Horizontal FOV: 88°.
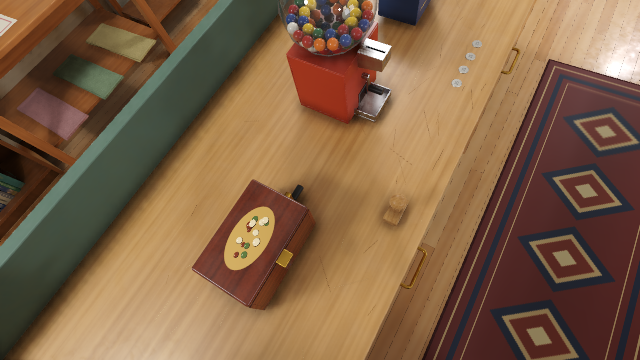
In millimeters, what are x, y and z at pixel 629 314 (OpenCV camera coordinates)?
(1199, 521, 1288)

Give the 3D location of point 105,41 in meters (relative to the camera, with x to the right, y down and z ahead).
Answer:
(-1.155, -0.746, 1.791)

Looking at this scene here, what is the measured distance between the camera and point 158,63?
2176mm

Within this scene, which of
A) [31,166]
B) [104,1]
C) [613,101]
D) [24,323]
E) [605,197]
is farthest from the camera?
[104,1]

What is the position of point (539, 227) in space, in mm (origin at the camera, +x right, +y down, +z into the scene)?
(963, 208, 1459)

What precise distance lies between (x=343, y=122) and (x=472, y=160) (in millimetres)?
1081

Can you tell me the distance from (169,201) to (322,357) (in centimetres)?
47.8

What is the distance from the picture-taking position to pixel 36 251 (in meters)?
0.639

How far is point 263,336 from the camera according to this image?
630 millimetres

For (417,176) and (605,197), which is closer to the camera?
(417,176)

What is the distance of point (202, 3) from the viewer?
2.360 metres

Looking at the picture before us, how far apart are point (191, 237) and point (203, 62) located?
1.367 ft

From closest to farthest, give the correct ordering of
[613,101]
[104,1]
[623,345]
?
[623,345], [613,101], [104,1]

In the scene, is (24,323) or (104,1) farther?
(104,1)

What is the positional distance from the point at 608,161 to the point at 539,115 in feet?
1.174

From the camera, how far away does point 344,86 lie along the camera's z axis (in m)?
0.668

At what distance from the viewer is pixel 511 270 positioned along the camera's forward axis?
1.404 meters

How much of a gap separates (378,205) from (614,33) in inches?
80.38

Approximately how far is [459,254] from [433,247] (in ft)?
0.366

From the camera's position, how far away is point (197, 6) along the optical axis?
2354 millimetres

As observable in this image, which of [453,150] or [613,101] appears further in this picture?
[613,101]

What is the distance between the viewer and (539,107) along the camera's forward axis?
5.547 feet

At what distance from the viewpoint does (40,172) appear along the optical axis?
71.99 inches
